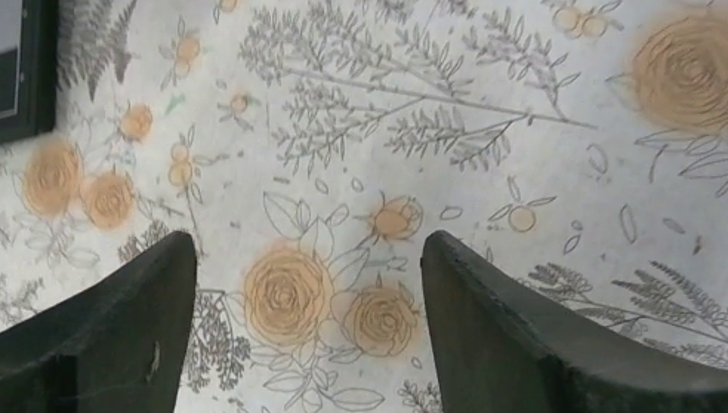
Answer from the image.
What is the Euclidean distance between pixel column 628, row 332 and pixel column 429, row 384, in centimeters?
Straight line: 7.0 cm.

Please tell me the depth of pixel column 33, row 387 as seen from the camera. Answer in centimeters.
Estimated at 6.4 cm.

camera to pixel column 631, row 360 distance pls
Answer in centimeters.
Approximately 7.8 cm.

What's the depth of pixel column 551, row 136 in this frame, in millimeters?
Approximately 239 mm.

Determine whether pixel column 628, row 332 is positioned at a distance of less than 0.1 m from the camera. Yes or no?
no

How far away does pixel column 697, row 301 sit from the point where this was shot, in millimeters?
Roughly 217 mm from the viewpoint.

